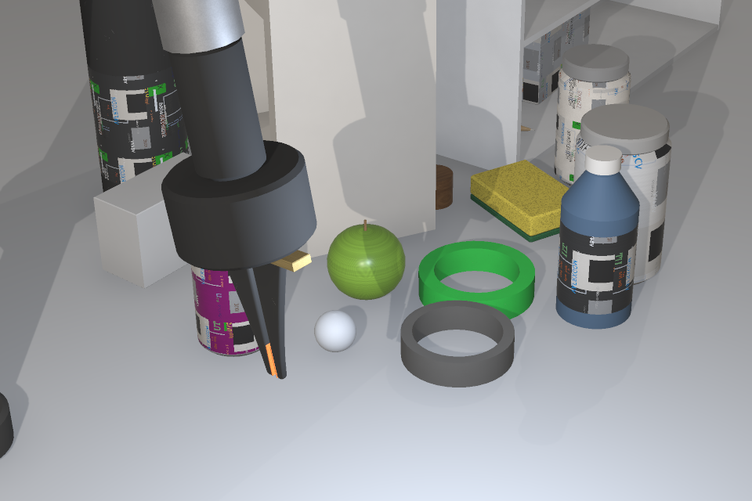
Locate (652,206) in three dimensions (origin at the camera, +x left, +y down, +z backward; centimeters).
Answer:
(-24.1, -3.9, -130.1)

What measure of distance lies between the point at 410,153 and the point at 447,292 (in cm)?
15.9

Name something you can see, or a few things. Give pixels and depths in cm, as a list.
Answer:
- bottle [598,244]: 124.1 cm

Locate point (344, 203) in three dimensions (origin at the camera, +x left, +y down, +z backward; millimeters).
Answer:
(29, -44, -1382)

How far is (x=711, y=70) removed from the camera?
1.753 meters

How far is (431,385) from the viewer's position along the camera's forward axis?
3.990 feet

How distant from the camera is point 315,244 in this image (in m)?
1.391

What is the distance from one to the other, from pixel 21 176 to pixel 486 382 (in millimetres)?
595

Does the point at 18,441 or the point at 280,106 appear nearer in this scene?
the point at 18,441

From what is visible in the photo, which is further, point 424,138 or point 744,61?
point 744,61

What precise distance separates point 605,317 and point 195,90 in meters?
0.563

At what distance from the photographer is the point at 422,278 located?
131.5cm

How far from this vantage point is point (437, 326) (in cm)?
128.1

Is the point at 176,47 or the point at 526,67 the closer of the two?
the point at 176,47

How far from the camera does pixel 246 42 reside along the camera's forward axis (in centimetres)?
158.6

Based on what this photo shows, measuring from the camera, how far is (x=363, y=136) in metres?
1.356

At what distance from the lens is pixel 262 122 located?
5.283 ft

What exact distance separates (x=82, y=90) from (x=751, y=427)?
0.914 m
